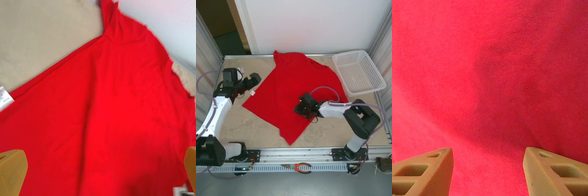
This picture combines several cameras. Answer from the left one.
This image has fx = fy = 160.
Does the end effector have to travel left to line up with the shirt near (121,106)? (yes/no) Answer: no
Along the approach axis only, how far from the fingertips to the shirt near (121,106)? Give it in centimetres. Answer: 27.6 centimetres in the pointing direction.
